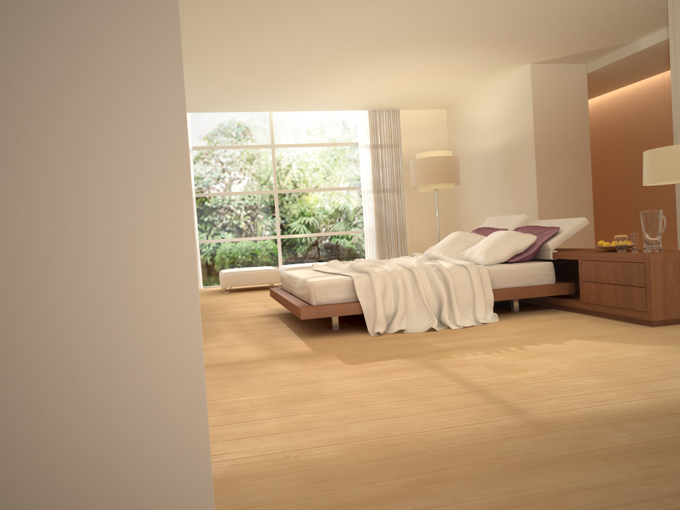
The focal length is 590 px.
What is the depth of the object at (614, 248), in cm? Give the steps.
Edges: (597, 247), (632, 246)
Physical span ≈ 29.9 cm
Span in the image = √((632 - 597)² + (247 - 246)²) = 35 px
Distance = focal length · physical span / span in the image = 590 · 29.9 / 35 = 504.0 cm
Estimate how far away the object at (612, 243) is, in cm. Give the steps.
Edges: (598, 242), (631, 242)
Physical span ≈ 29.1 cm
Span in the image = 631 - 598 = 33 px
Distance = focal length · physical span / span in the image = 590 · 29.1 / 33 = 520.3 cm
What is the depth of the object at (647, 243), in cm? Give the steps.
Edges: (644, 232), (645, 252)
Physical span ≈ 16.3 cm
Span in the image = √((645 - 644)² + (252 - 232)²) = 20 px
Distance = focal length · physical span / span in the image = 590 · 16.3 / 20 = 480.9 cm
